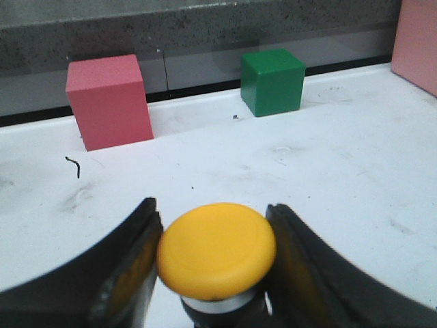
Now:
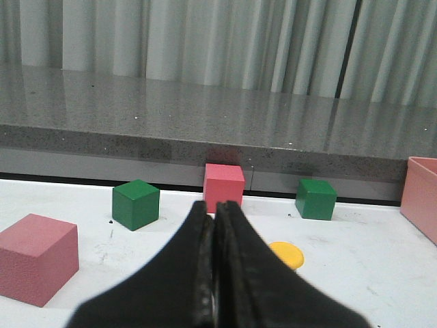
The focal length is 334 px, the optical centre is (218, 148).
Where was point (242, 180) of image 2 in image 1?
[139, 80]
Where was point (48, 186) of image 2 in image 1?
out of view
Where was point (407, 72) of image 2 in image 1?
out of view
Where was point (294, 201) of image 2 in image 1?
[239, 91]
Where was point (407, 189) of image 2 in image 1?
[402, 33]
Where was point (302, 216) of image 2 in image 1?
[256, 115]
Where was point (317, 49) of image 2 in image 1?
out of view
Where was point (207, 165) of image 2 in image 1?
[71, 65]
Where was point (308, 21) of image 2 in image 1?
out of view
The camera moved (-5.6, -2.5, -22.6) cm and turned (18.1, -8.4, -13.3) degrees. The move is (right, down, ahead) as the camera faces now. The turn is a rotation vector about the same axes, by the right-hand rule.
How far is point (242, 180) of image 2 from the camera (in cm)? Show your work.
In image 1: (139, 80)
Lens distortion: small
Corrected for the turn = (139, 80) rotated by (-18.1, 8.4, 13.3) degrees = (195, 176)
Parallax in x = 195 - 242 = -47 px
Pixels from centre = 195 - 218 = -23 px
Depth = (focal length * move right - pixels from centre * move ahead) / parallax = (334 * (-5.6) - (-23) * (-22.6)) / (-47) = (-1870.4 - 519.8) / (-47) = -2390.2 / (-47) = 50.9 cm
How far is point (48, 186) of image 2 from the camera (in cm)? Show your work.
In image 1: out of view, so can't triangulate
Estimated depth: about 55.1 cm
